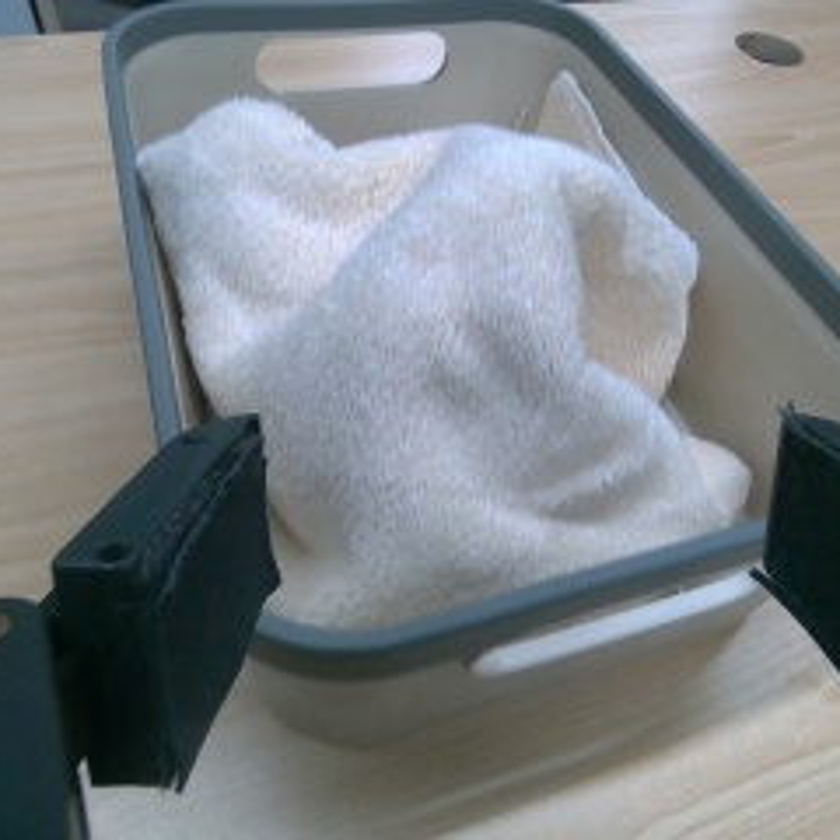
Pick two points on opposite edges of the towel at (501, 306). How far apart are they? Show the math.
Actual span ≈ 15.3 cm
Edge pixels: (203, 395), (693, 250)
Apparent span = √((693 − 203)² + (395 − 250)²) = 511 px
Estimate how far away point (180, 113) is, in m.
0.31
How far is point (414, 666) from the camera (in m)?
0.14
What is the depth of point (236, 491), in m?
0.09
